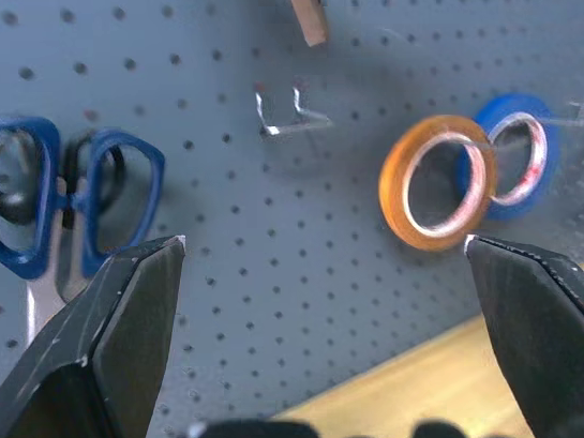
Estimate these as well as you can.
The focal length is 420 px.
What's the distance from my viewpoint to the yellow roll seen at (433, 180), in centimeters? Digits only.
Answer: 35.4
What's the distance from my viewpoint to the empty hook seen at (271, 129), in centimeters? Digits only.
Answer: 26.8
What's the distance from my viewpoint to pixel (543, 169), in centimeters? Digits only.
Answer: 38.5
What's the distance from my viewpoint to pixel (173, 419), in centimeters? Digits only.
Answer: 32.3
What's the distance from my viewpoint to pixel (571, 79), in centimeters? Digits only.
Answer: 39.7
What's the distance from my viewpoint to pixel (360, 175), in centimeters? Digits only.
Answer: 32.0
